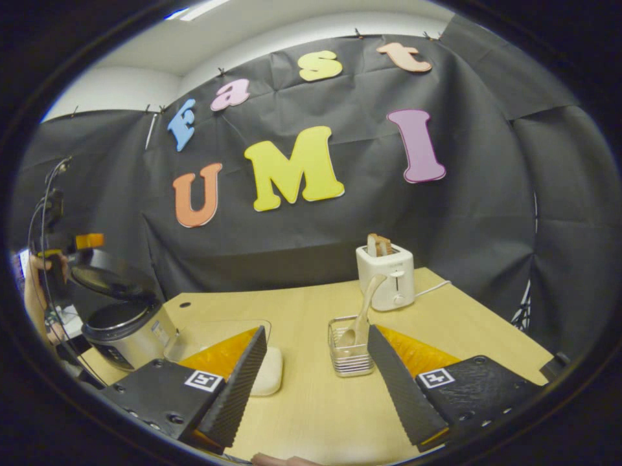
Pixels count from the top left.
With the surface at (362, 353) set to zero depth, the surface at (466, 188) sits at 32.5 centimetres.
With the surface at (338, 407) set to zero depth, the surface at (331, 215) sits at 53.0 centimetres.
With the surface at (309, 378) set to zero depth, the surface at (431, 152) sits at 30.8 centimetres.
The depth at the surface at (489, 219) is 56.5 centimetres.
The Euclidean distance from the surface at (489, 219) to the surface at (331, 215) measures 59.0 centimetres.
